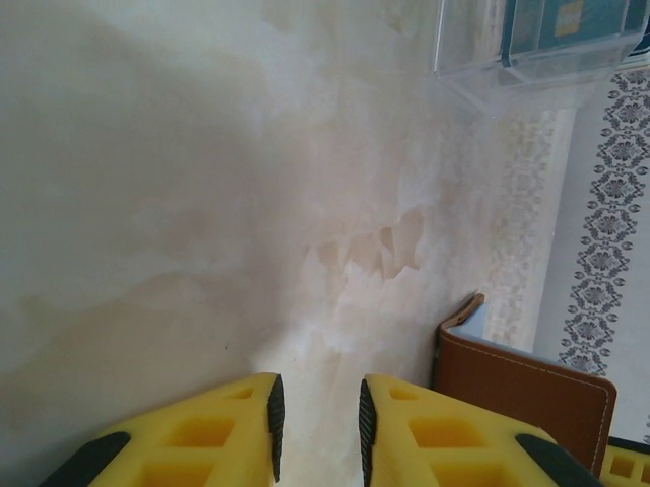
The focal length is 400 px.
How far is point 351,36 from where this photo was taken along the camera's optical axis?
0.11 meters

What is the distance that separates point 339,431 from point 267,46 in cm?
12.2

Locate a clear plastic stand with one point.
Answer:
(528,56)

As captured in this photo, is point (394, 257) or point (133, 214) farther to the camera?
point (394, 257)

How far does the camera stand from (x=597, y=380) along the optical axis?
0.531 feet

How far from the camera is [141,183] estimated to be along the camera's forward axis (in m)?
0.07

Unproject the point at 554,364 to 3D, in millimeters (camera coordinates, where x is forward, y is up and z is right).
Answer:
(173, -52, 103)

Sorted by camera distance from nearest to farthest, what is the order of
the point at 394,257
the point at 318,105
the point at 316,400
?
the point at 318,105, the point at 316,400, the point at 394,257

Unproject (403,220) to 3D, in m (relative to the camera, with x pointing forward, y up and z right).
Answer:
(0.155, 0.010, 0.033)

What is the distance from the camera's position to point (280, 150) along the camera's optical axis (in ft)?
0.30

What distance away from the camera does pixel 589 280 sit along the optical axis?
658mm

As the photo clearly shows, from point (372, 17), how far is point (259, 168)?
0.205ft

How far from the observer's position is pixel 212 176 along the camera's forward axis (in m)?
0.08

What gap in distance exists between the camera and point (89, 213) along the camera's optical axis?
0.06m

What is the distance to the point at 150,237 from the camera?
6.9cm

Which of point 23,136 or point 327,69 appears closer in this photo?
point 23,136

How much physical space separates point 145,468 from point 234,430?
0.01m

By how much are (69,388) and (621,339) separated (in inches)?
31.20
